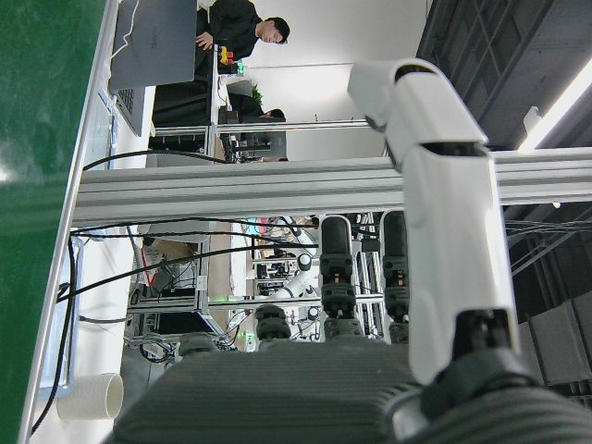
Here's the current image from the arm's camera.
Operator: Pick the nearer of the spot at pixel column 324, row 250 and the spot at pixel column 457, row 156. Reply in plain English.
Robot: Looking at the spot at pixel column 324, row 250 and the spot at pixel column 457, row 156, what sits nearer the lens is the spot at pixel column 457, row 156.
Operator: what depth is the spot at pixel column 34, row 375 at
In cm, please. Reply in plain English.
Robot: From the lens, the spot at pixel column 34, row 375 is about 28.5 centimeters away.
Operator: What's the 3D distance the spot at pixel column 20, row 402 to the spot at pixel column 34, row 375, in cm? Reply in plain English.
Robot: As the crow flies, the spot at pixel column 20, row 402 to the spot at pixel column 34, row 375 is 2.1 centimeters.
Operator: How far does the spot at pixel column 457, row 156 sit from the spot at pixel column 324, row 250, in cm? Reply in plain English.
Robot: The distance from the spot at pixel column 324, row 250 to the spot at pixel column 457, row 156 is 13.6 centimeters.
